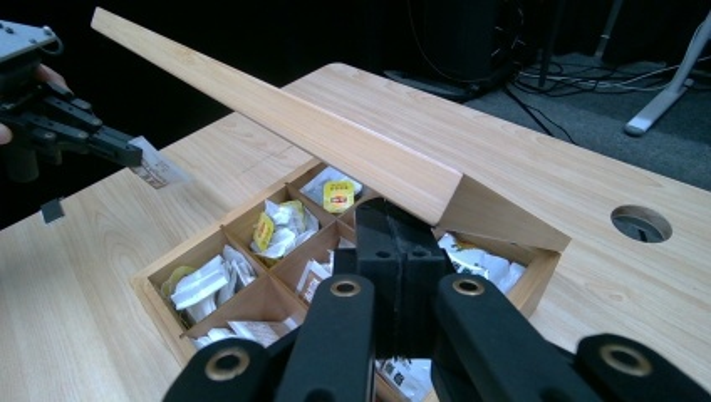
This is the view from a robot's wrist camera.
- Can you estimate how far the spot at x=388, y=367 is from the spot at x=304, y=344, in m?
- 0.198 m
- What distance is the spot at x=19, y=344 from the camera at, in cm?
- 33.4 cm
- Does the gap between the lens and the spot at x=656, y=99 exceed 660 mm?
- Yes
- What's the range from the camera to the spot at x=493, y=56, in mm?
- 1657 mm
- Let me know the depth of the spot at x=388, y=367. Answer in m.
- 0.231 m
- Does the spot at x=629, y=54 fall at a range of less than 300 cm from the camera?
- Yes
